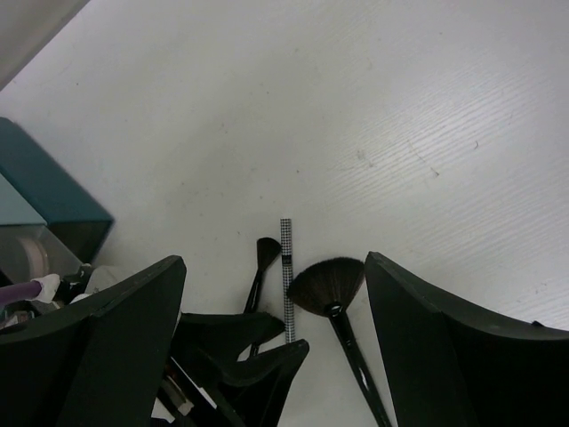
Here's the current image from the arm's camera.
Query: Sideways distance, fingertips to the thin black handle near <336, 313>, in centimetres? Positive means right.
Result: 5.1
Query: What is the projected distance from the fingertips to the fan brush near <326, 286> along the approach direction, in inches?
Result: 2.9
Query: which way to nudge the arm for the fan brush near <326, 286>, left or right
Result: right
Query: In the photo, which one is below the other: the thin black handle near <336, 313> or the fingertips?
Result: the thin black handle near <336, 313>
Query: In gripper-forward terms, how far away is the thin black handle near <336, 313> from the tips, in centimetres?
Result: 5.6
